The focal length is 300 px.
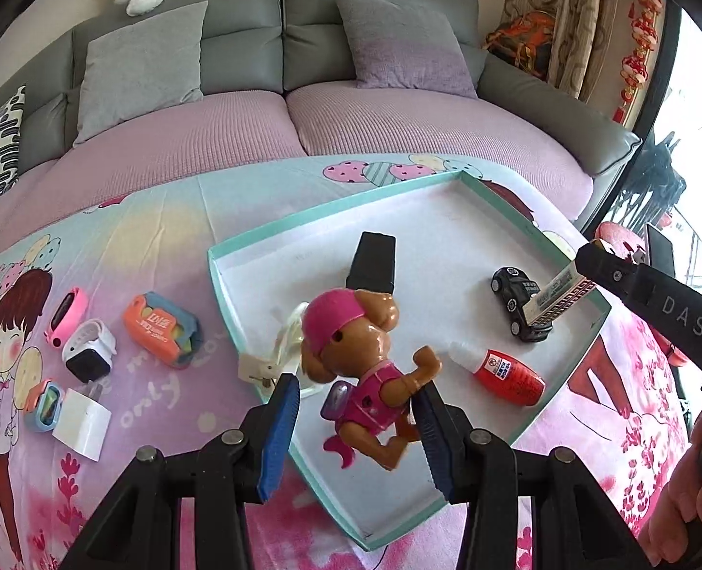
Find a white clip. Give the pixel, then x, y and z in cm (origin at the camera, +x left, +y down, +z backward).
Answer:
(277, 355), at (3.6, 3.5, -14.1)

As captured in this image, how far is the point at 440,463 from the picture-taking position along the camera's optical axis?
2.79 inches

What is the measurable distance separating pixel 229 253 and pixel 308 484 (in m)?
0.18

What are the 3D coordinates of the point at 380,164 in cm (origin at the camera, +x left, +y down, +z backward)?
(-3.8, -15.8, -36.6)

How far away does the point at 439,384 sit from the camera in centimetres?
18.6

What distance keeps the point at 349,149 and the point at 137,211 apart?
1.098 feet

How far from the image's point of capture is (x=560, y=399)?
0.590 ft

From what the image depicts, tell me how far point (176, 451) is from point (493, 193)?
37.5cm

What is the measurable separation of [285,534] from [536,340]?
22.6 centimetres

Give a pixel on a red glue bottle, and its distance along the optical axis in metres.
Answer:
(504, 377), 0.171 metres

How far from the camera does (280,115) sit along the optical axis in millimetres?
566

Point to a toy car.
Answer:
[519, 302]

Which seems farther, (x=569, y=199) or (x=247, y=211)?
(x=569, y=199)

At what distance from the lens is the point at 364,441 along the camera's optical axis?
10.2cm

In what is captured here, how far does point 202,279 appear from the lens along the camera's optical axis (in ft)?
0.76

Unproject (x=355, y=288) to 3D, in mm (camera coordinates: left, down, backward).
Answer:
(-3, 2, -189)

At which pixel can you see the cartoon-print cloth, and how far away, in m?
(161, 215), 0.280 m

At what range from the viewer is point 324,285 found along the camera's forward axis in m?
0.23

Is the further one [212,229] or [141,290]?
[212,229]

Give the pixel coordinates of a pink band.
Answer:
(64, 317)

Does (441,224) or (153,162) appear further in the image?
(153,162)

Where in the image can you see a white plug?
(83, 423)

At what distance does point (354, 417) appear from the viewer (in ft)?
0.34
